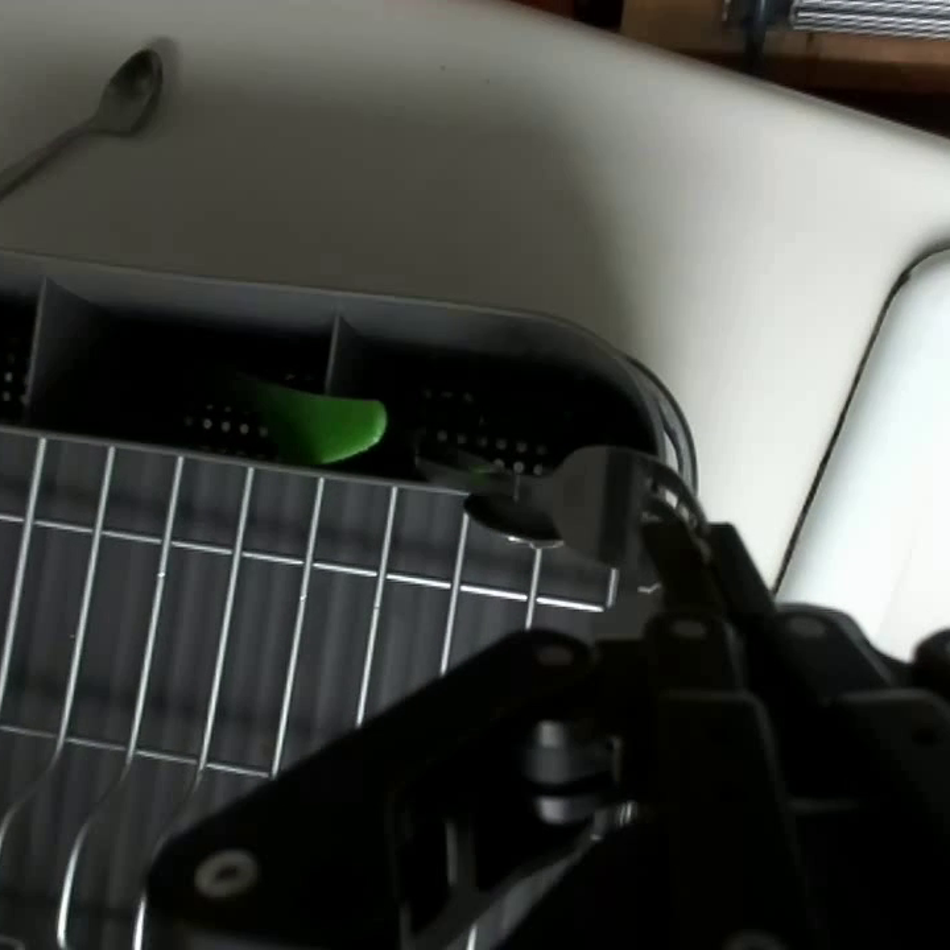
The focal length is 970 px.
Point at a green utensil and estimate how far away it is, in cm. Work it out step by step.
Pixel: (333, 425)
Edges: (298, 464), (311, 392)
Size in pixels = √((311 - 298)² + (464 - 392)²) = 73 px
Real size ≈ 2.2 cm
Distance from the camera = focal length · real size / size in pixels = 970 · 2.2 / 73 = 29.2 cm
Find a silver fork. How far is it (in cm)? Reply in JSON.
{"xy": [607, 494], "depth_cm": 20.8}
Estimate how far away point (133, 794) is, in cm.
39.7
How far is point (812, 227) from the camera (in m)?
0.424
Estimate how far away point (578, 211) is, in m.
0.438
